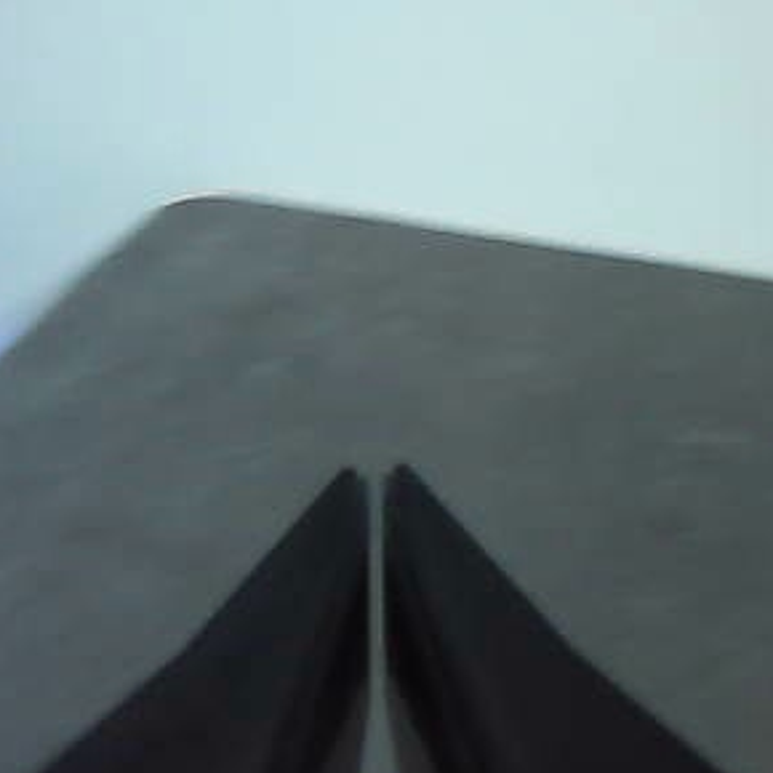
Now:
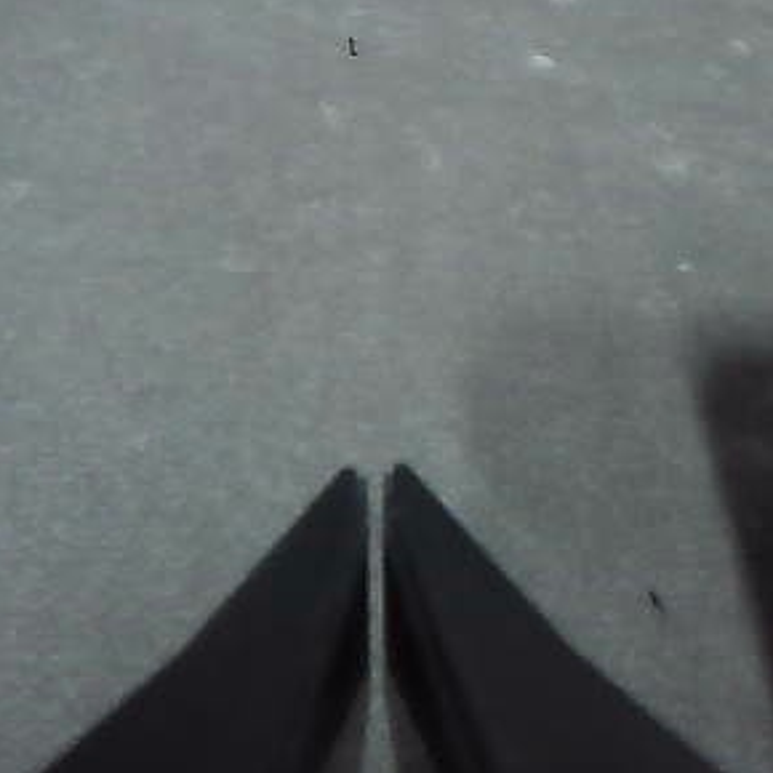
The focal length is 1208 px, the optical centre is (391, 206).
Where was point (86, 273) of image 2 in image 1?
out of view
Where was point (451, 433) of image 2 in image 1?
out of view
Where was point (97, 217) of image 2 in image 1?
hidden
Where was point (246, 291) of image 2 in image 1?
out of view
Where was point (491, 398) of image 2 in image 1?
out of view
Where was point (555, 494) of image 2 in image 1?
out of view
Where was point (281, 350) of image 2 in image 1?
out of view
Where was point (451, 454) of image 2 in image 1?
out of view
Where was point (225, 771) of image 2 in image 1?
on the gripper
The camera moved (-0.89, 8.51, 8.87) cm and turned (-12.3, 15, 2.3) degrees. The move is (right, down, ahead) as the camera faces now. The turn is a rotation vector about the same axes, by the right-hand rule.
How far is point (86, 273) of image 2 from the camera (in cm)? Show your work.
Match in image 1: out of view, so can't triangulate
Estimated depth ≈ 33.8 cm
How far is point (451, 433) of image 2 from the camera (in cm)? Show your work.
Match in image 1: out of view, so can't triangulate
Estimated depth ≈ 30.9 cm
